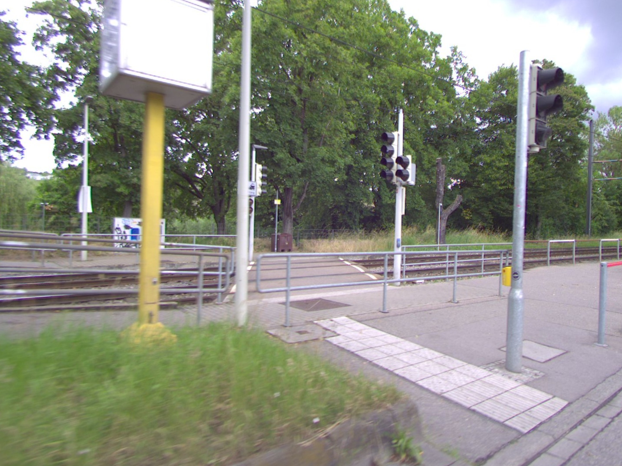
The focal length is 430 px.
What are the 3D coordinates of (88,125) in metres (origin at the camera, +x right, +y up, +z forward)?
(-8.43, 3.92, 16.71)

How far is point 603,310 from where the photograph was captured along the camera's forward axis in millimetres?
7166

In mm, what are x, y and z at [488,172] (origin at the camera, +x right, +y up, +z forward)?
(12754, 4234, 30607)

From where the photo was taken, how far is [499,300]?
7.88 metres

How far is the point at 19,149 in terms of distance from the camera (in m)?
17.9

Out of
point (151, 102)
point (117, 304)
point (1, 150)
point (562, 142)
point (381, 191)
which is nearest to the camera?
point (151, 102)

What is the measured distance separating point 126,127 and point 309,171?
791 centimetres

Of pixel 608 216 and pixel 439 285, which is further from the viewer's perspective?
pixel 608 216

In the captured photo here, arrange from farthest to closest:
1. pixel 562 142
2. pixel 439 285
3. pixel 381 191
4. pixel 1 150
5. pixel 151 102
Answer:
pixel 562 142
pixel 381 191
pixel 1 150
pixel 439 285
pixel 151 102

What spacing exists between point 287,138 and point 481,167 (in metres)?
17.3

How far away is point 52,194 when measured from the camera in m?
37.7

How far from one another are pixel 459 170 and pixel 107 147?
22581 millimetres

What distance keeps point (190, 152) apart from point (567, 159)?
29.8 m

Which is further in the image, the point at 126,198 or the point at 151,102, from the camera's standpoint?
the point at 126,198

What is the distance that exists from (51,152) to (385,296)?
1653 centimetres

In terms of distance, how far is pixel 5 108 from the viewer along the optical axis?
14.0 meters

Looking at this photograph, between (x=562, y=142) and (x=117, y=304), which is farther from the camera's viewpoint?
(x=562, y=142)

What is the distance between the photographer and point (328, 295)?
819cm

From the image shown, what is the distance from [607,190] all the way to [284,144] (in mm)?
43548

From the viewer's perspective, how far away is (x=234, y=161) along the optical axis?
18975 mm

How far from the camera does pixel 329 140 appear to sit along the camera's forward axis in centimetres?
2119

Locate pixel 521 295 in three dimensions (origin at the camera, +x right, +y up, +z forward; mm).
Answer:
(4303, -1225, 8681)

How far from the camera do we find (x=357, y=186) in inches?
1161
